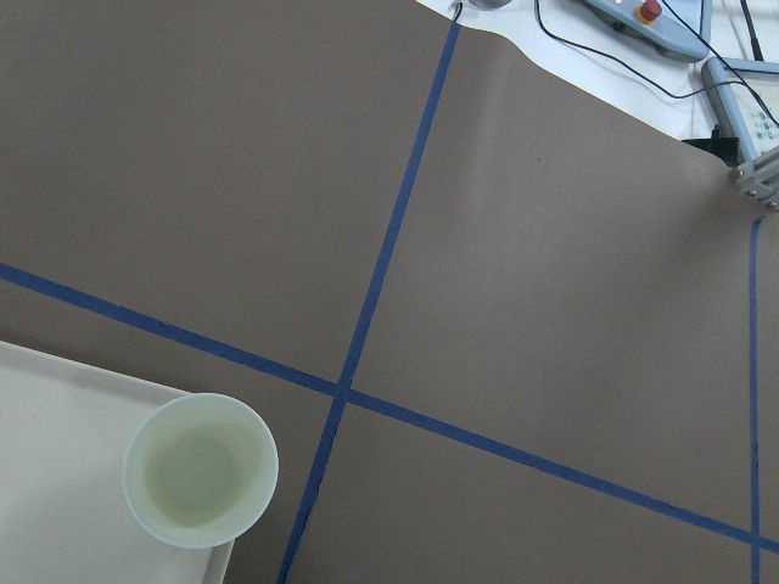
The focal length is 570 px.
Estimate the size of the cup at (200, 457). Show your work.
True size: about 7.5 cm
Endpoints: (200, 394), (200, 548)
Size in pixels = 548 - 394 = 154 px
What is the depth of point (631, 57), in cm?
82.4
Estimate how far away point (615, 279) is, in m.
0.54
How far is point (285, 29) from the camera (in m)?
0.50
